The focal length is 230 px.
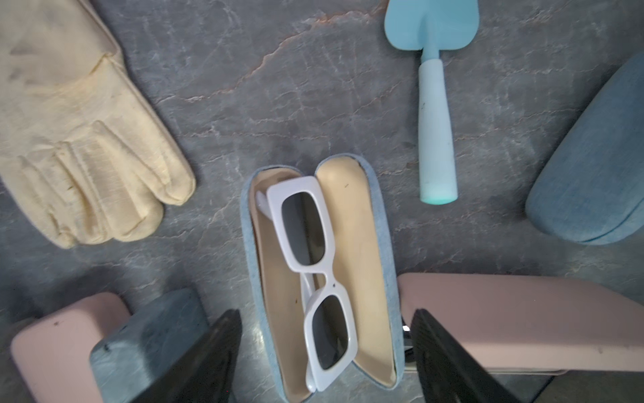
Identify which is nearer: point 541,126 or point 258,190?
point 258,190

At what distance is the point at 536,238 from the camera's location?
0.657ft

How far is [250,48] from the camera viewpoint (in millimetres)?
186

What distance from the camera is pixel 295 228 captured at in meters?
0.160

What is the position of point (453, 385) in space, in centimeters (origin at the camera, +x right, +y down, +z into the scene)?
(3.9, 5.2, 6.7)

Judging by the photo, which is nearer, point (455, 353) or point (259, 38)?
point (455, 353)

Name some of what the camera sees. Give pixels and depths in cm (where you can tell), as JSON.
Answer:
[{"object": "open blue glasses case", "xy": [250, 244]}, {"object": "pale blue trowel", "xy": [435, 122], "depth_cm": 16.8}, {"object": "cream glove", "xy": [79, 146], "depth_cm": 18.0}, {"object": "open pink case", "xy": [522, 321], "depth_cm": 13.0}, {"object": "closed blue case", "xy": [592, 175]}]

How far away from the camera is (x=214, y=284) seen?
0.197 m

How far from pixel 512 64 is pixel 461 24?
5.7 cm

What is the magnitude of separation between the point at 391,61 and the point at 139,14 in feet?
0.682

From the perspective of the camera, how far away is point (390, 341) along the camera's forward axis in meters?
0.156

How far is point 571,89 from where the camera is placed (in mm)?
193

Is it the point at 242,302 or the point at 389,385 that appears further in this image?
the point at 242,302

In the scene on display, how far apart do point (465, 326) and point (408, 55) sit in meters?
0.188

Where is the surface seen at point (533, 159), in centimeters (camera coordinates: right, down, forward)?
(18.3, -3.0, 19.6)

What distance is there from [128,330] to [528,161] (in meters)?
0.322

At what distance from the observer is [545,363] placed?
0.117 meters

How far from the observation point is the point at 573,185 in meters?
0.166
